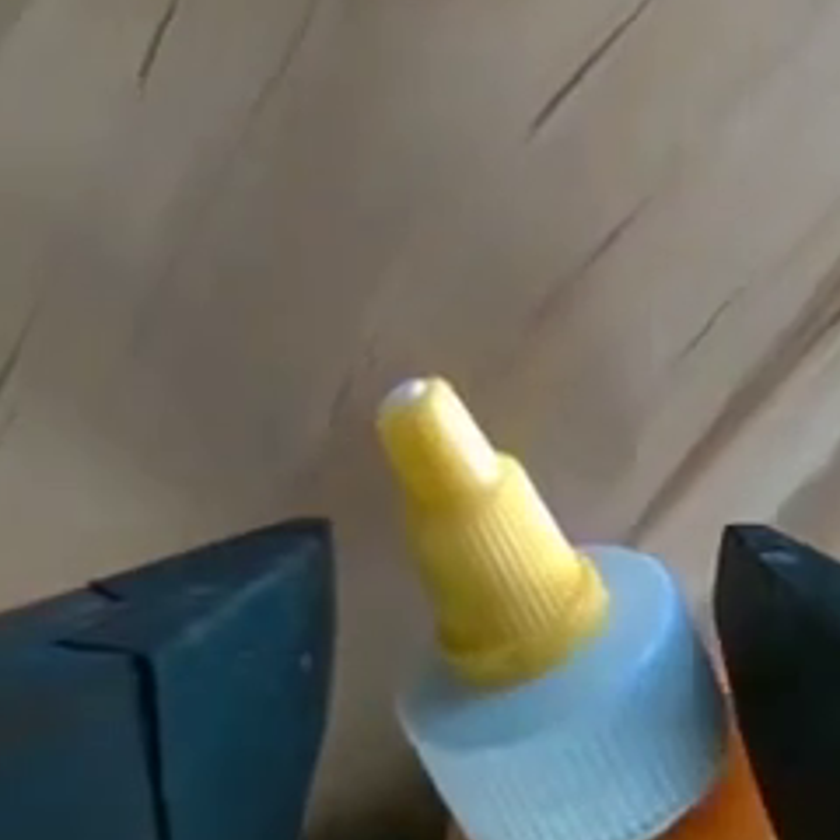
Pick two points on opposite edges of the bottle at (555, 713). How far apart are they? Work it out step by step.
Physical size ≈ 2.7 cm
Edge pixels: (422, 762), (709, 658)
Size in pixels = √((709 - 422)² + (762 - 658)²) = 305 px
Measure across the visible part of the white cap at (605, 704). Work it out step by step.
Physical size ≈ 2.6 cm
Edge pixels: (449, 806), (702, 643)
Size in pixels = √((702 - 449)² + (806 - 643)²) = 301 px
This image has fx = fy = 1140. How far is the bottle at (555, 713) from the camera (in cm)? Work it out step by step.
Depth = focal length × physical size / size in pixels = 1140 × 2.7 / 305 = 10.1 cm
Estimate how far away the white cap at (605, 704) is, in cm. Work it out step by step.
Depth = focal length × physical size / size in pixels = 1140 × 2.6 / 301 = 9.8 cm
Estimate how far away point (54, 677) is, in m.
0.065
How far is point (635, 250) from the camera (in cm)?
10.8
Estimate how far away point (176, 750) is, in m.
0.065
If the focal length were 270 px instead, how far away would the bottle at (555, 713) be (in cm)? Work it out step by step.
Depth = focal length × physical size / size in pixels = 270 × 2.7 / 305 = 2.4 cm
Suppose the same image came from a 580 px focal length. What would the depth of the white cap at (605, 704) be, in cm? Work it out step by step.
Depth = focal length × physical size / size in pixels = 580 × 2.6 / 301 = 5.0 cm
